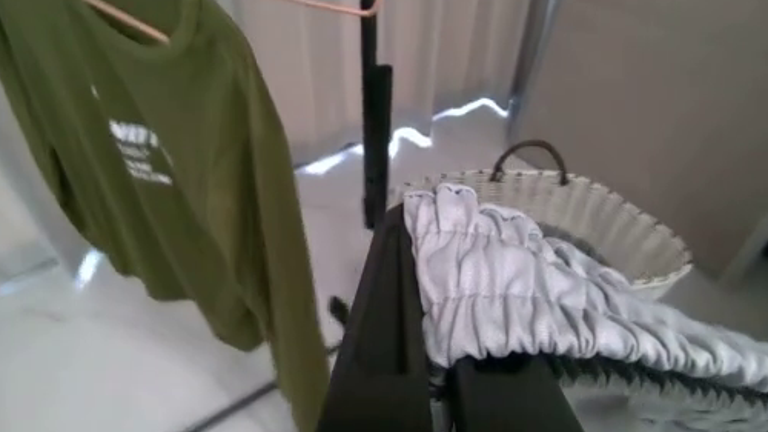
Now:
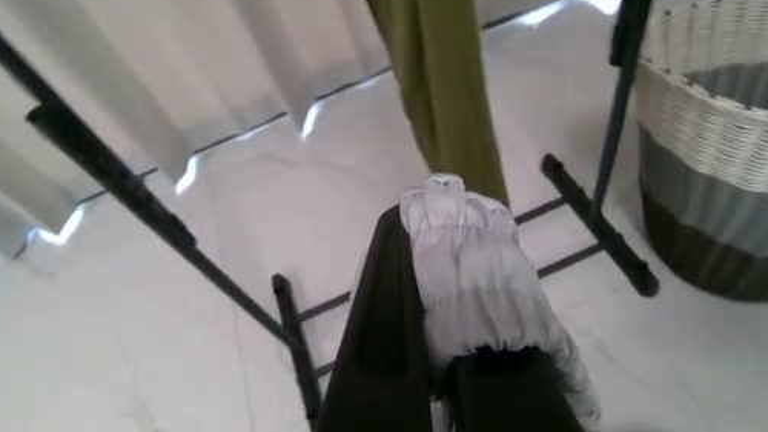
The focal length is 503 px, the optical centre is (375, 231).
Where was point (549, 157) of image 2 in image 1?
[334, 299]
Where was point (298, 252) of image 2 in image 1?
[59, 425]
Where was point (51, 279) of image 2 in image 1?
out of view
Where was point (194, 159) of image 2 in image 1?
out of view
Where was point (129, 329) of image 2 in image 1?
out of view
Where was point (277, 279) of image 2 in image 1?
out of view
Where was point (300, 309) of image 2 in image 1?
out of view
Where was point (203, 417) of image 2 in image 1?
out of view
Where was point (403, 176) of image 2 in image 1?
[191, 325]
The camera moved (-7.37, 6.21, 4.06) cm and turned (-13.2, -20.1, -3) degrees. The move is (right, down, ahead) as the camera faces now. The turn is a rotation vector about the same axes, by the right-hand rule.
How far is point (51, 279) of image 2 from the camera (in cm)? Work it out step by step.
Match in image 1: out of view, so can't triangulate
Depth ≈ 141.3 cm
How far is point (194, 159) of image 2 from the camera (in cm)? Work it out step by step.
Match in image 1: out of view, so can't triangulate
Depth ≈ 152.4 cm
